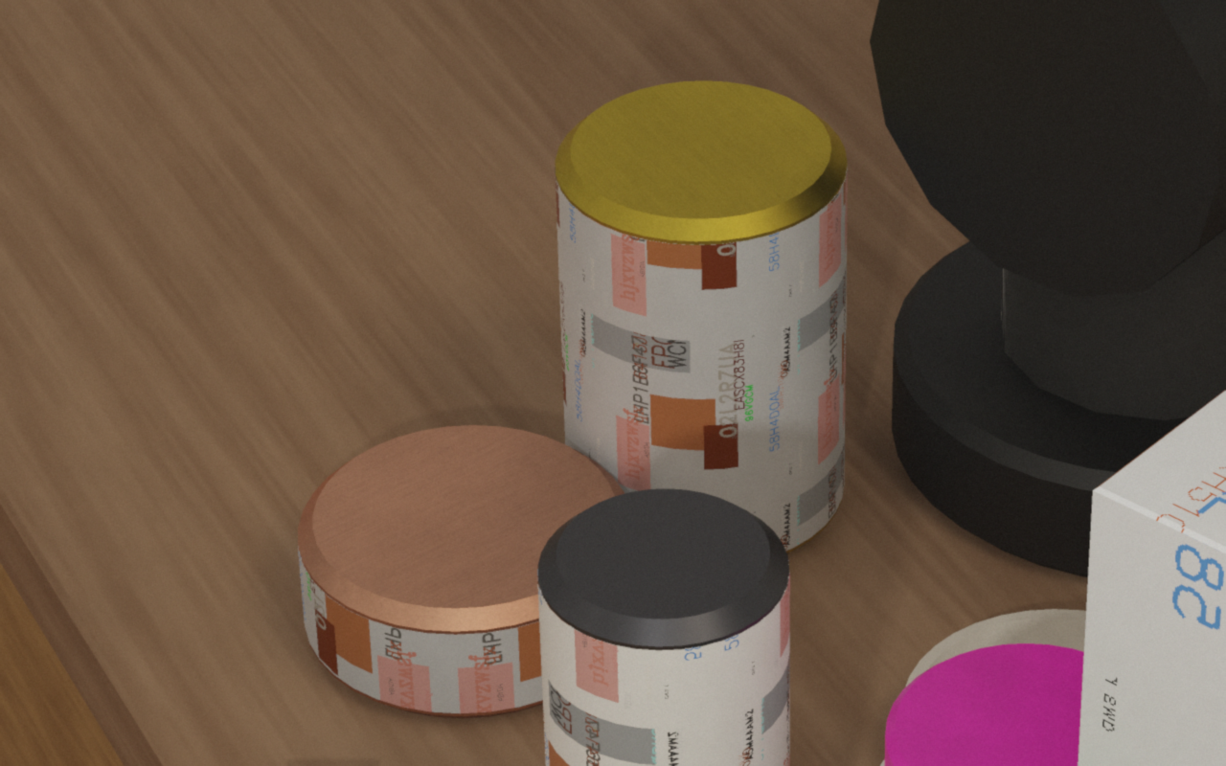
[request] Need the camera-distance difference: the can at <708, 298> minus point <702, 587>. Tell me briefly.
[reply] Something like 0.17 m.
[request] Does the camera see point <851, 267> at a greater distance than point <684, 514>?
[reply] Yes.
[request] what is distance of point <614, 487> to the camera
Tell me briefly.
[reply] About 1.05 m from the camera.
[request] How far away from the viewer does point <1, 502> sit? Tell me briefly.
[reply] 1.11 m from the camera.
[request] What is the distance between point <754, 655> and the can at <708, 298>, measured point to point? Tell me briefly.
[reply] Somewhere around 0.18 m.
